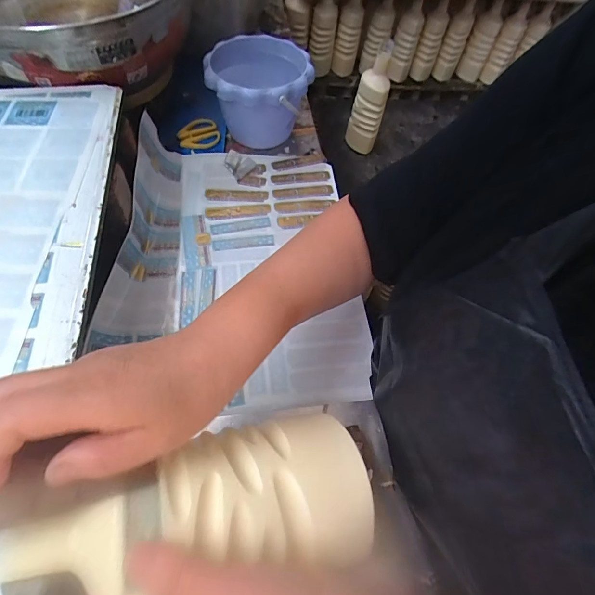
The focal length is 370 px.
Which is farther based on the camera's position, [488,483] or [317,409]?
[317,409]

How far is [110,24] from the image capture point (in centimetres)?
41.3

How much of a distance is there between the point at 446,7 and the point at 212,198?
1.101m

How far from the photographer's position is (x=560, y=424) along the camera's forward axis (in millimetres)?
200

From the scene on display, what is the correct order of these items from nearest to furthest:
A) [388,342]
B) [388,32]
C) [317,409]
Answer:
[388,342] → [317,409] → [388,32]

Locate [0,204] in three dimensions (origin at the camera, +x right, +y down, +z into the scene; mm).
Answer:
(-286, -89, 359)

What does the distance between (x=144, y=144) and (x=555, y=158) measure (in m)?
0.466

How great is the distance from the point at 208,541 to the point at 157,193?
443 mm

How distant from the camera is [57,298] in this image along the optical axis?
0.314 meters

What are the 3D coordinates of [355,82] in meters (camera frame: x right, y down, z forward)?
(0.199, -0.746, 1.290)

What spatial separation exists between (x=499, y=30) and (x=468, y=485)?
1.444m

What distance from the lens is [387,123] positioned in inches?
44.38

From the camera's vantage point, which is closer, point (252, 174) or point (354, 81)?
point (252, 174)

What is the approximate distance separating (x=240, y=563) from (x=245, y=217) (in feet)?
1.389

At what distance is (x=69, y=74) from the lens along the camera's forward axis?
1.421 feet

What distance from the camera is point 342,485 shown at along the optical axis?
25.3 cm

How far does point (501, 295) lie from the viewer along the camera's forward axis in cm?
22.4

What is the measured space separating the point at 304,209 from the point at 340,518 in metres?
0.414

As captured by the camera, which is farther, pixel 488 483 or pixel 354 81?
pixel 354 81

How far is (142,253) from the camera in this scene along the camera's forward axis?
47.9 centimetres

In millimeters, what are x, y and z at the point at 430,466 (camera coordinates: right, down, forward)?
(95, 121, 267)

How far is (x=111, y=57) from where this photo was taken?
0.436 meters

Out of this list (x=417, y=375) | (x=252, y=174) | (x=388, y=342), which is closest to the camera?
(x=417, y=375)
